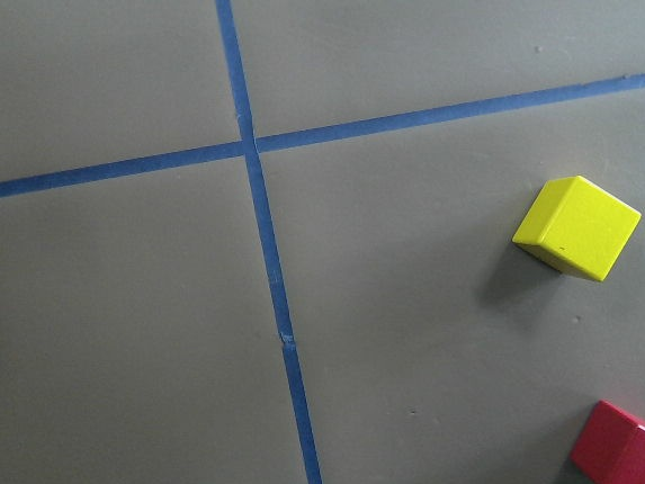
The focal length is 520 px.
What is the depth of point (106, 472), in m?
0.357
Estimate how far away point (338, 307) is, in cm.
36.2
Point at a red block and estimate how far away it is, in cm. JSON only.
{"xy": [636, 463], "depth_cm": 33.7}
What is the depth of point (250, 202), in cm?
35.2
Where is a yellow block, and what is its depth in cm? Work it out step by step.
Location: (576, 229)
Opposite edges: (535, 202), (620, 253)
Span in the image = sqrt((620 - 535)^2 + (253 - 202)^2) = 99 px
Actual span ≈ 6.3 cm
Distance from the camera = focal length * actual span / span in the image = 520 * 6.3 / 99 = 33.1 cm
